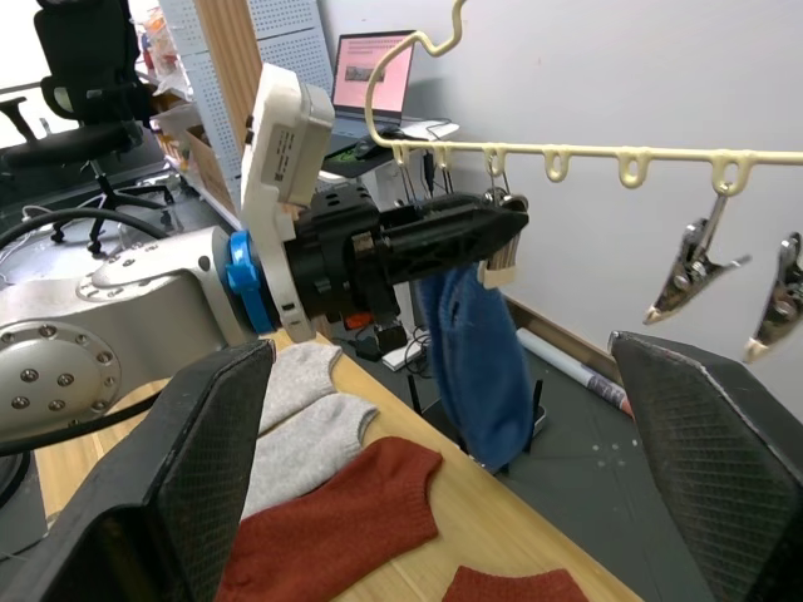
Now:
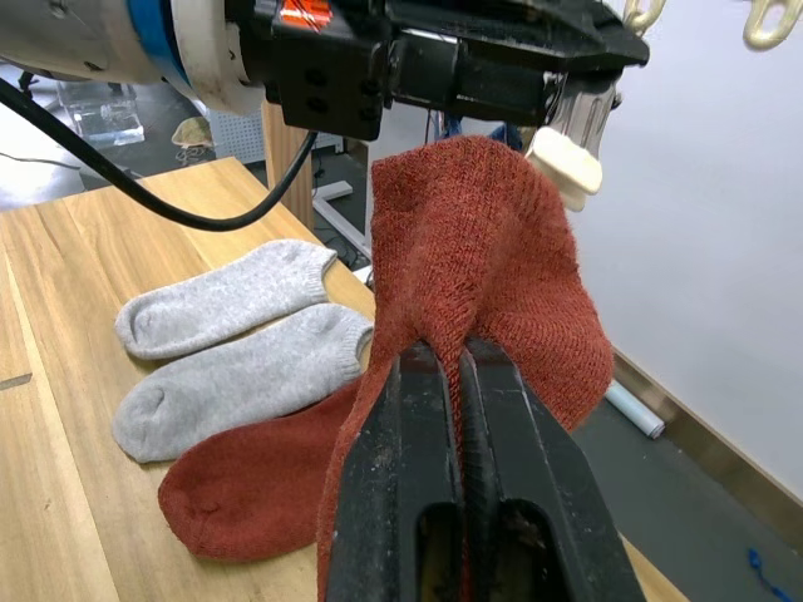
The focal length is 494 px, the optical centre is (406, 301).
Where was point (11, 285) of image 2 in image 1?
hidden
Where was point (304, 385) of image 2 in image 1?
[316, 467]
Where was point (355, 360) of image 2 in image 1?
[356, 440]
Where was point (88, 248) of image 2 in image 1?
hidden
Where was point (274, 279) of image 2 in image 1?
[290, 379]
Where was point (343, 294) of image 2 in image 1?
[348, 383]
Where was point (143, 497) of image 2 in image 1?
hidden
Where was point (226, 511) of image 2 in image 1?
[256, 581]
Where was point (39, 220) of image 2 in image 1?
hidden
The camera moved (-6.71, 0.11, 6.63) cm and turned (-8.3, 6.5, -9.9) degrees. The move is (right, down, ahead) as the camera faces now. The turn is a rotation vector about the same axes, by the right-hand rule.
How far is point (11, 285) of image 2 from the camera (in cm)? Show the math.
Same point in image 1: hidden, so can't triangulate
Depth: about 39.6 cm
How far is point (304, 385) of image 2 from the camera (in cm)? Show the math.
Same point in image 1: (316, 467)
Lens distortion: small
Without the rotation = (316, 467) rotated by (8.3, -6.5, 9.9) degrees = (240, 372)
Disparity in x = 240 - 304 = -64 px
Pixels from centre = 240 - 406 = -166 px
Depth = (focal length * move right - pixels from centre * move ahead) / disparity = (494 * (-6.71) - (-166) * 6.63) / (-64) = (-3314.74 - (-1100.58)) / (-64) = -2214.16 / (-64) = 34.6 cm
